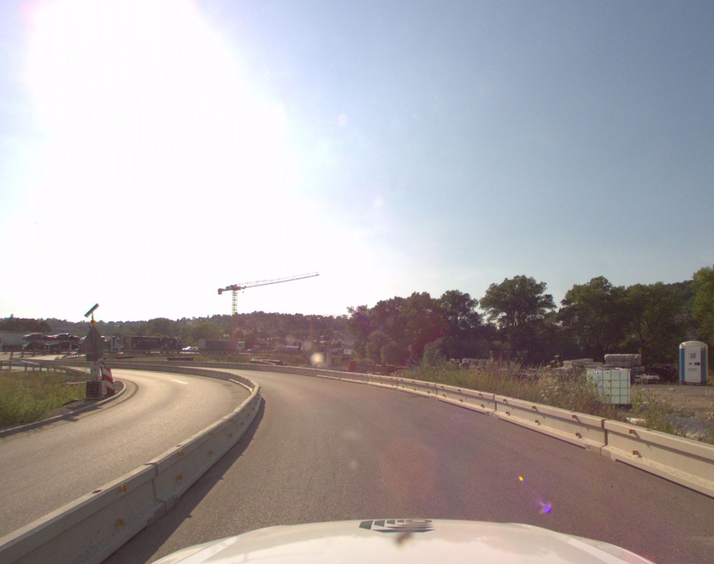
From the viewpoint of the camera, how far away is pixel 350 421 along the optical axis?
973 cm

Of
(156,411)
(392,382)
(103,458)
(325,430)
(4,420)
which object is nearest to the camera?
(103,458)

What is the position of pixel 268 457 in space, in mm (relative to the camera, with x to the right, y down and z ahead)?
(-1317, 2598, 6498)

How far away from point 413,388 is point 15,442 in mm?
10893

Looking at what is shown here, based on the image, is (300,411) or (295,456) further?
(300,411)

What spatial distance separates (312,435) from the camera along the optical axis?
8221mm

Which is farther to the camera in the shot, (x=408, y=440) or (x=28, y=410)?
(x=28, y=410)

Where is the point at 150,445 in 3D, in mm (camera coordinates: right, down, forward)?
(-3646, 2884, 7897)

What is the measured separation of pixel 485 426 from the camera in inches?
335

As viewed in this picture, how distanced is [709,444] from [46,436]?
11938 millimetres

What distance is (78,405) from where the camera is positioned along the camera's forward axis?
1544cm

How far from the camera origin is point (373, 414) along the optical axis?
10.8 meters

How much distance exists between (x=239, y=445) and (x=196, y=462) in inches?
72.0

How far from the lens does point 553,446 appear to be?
252 inches

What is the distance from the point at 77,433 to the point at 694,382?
87.0 feet

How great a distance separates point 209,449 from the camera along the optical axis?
628 centimetres

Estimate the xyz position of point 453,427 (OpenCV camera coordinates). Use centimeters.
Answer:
(197, 286, 855)

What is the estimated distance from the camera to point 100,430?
1022 cm

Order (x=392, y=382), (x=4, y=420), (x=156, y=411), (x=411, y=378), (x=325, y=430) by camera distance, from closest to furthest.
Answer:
(x=325, y=430) → (x=4, y=420) → (x=156, y=411) → (x=411, y=378) → (x=392, y=382)

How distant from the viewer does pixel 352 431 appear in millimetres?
8632

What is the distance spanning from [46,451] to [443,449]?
7.00 metres

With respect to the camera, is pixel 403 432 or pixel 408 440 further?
pixel 403 432

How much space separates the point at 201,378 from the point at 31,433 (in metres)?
20.9
